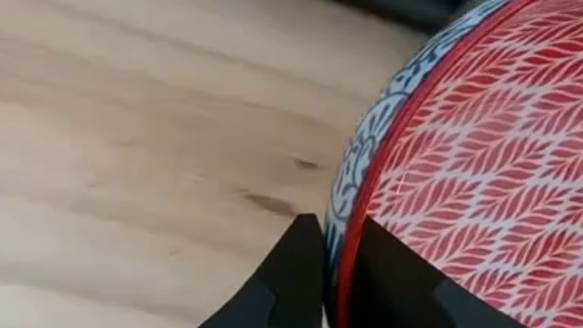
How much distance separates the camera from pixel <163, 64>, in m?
0.194 m
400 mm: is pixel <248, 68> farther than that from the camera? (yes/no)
no
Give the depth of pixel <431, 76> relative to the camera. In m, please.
0.090 m
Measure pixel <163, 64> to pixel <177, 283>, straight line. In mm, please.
86 mm
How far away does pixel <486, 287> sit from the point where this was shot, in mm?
125 mm
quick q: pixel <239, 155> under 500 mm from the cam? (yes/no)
yes
